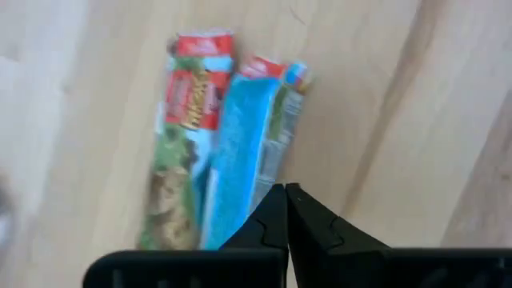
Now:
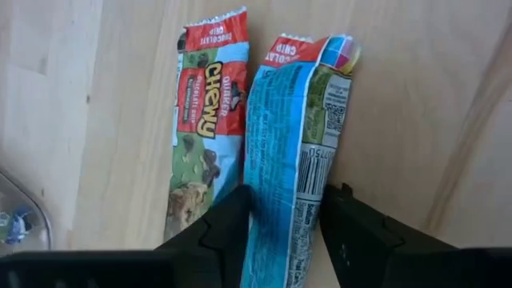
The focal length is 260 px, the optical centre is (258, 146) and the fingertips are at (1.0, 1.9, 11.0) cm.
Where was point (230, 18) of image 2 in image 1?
[218, 37]
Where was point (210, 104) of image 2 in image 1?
[196, 103]
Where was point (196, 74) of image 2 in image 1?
[185, 76]
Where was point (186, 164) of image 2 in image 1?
[167, 150]
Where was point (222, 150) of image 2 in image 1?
[202, 141]
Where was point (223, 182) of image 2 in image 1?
[201, 166]
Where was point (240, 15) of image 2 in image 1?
[227, 36]
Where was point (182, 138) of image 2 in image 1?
[166, 128]
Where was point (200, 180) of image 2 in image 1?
[179, 164]
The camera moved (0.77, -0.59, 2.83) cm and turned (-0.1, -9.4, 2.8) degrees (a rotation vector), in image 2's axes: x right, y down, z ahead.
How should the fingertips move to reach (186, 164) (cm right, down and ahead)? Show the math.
In image 1: (167, 150)
Lens distortion: small
Corrected for the turn = (167, 150) rotated by (0.1, 9.4, -2.8) degrees = (213, 153)
Parallax in x = 213 − 186 = 27 px
Pixels from centre = 213 − 258 = -45 px
Depth = (focal length × move right − pixels from centre × move ahead) ÷ parallax = (260 × 0.77 − (-45) × 2.83) ÷ 27 = (200.2 − (-127.35)) ÷ 27 = 327.55 ÷ 27 = 12.1 cm
Right of the camera = (x − centre x) × depth ÷ focal length = (186 − 258) × 12.1 ÷ 260 = -3.4 cm
Down from the camera = (y − centre y) × depth ÷ focal length = (164 − 146) × 12.1 ÷ 260 = 0.8 cm
From the fingertips = (right, down, depth) − fingertips = (-3.4, 0.8, 12.1) − (1.0, 1.9, 11.0) = (-4.4, -1.1, 1.1) cm
Would closing now pinch that exact spot? maybe
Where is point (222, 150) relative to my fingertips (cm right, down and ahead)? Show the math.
In image 1: (202, 141)
Lens distortion: small
Corrected for the turn = (202, 141) rotated by (0.1, 9.4, -2.8) degrees = (245, 142)
Parallax in x = 245 − 222 = 23 px
Pixels from centre = 245 − 258 = -13 px
Depth = (focal length × move right − pixels from centre × move ahead) ÷ parallax = (260 × 0.77 − (-13) × 2.83) ÷ 23 = (200.2 − (-36.79)) ÷ 23 = 236.99 ÷ 23 = 10.3 cm
Right of the camera = (x − centre x) × depth ÷ focal length = (222 − 258) × 10.3 ÷ 260 = -1.4 cm
Down from the camera = (y − centre y) × depth ÷ focal length = (150 − 146) × 10.3 ÷ 260 = 0.2 cm
From the fingertips = (right, down, depth) − fingertips = (-1.4, 0.2, 10.3) − (1.0, 1.9, 11.0) = (-2.4, -1.7, -0.7) cm
Would closing now pinch that exact spot? no
